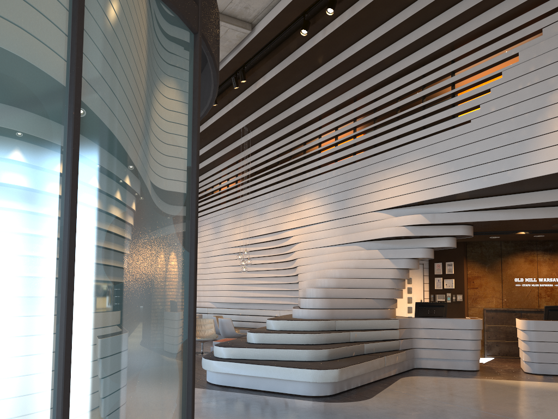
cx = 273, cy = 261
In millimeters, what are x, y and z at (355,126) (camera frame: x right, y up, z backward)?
(1631, 2700, -9604)

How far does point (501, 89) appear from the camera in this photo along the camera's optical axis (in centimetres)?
681

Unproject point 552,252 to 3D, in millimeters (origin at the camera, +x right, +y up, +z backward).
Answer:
(5942, 184, -10217)

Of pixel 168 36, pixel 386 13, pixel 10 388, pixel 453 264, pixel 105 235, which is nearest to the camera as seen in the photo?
pixel 10 388

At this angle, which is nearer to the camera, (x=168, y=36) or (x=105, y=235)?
(x=105, y=235)

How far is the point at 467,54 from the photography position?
7.44 metres

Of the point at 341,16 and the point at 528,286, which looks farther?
the point at 528,286

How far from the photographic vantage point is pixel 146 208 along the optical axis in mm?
1678

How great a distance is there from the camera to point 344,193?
9.72 meters

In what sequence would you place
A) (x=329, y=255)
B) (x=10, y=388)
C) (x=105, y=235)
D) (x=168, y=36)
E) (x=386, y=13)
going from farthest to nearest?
(x=329, y=255)
(x=386, y=13)
(x=168, y=36)
(x=105, y=235)
(x=10, y=388)

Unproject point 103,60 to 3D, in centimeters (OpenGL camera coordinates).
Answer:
(-54, 64, -153)

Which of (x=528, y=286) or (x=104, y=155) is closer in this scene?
(x=104, y=155)

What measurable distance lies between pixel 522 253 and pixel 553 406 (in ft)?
17.7

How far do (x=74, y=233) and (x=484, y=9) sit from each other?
24.4 feet

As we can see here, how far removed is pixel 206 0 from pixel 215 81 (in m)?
0.45

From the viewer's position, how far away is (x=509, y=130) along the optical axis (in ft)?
21.9

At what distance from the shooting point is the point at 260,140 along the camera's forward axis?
12.8 m

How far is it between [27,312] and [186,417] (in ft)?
2.72

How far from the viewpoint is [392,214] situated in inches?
341

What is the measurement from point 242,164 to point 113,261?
12.7m

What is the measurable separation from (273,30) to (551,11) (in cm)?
431

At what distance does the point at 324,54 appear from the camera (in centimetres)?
891

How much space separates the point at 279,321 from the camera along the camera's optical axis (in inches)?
304
